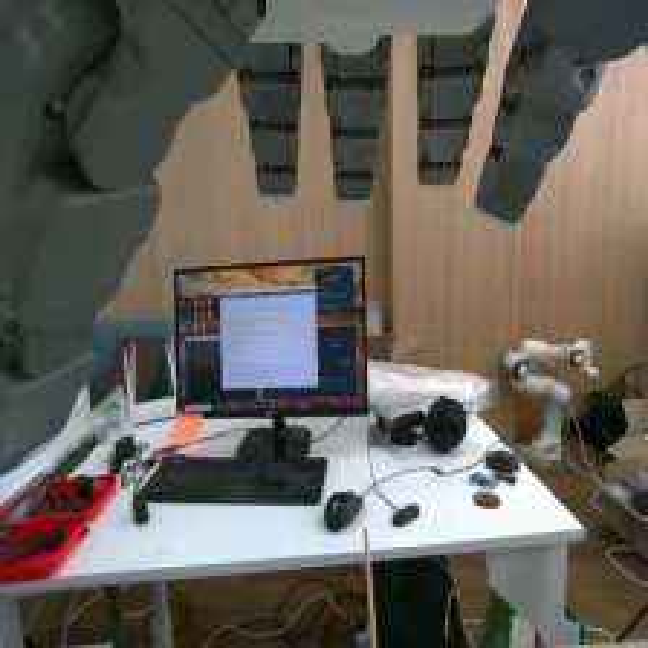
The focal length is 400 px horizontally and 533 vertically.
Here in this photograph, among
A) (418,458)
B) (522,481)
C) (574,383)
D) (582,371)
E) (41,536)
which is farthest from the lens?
(574,383)

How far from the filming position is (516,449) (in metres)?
2.54

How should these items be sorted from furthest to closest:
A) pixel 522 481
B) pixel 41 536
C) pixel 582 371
pixel 582 371, pixel 522 481, pixel 41 536

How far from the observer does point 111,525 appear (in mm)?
845

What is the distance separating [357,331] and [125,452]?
674mm

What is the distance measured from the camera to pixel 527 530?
757 millimetres

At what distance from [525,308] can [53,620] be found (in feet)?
9.35

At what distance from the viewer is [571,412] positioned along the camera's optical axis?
108.54 inches

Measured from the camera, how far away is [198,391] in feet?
3.61

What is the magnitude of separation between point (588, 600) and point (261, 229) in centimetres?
226.5

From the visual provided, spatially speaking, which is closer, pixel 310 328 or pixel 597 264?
pixel 310 328

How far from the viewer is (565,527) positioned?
0.76 metres

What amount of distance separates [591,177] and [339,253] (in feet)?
5.59

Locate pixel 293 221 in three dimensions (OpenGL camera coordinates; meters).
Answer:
(-0.230, 0.510, -2.647)

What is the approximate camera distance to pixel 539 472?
8.007 feet

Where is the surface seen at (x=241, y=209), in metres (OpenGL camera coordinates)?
(-0.573, 0.564, -2.626)

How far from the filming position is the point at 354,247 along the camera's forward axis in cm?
268.1

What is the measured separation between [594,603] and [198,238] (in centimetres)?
255.9

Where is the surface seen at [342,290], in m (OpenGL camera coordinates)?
(0.039, 0.064, -1.058)

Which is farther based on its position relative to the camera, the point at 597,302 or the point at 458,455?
the point at 597,302

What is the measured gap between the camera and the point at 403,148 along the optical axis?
95.91 inches

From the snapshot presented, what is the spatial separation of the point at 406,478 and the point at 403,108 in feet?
6.45

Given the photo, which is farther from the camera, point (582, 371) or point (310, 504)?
point (582, 371)
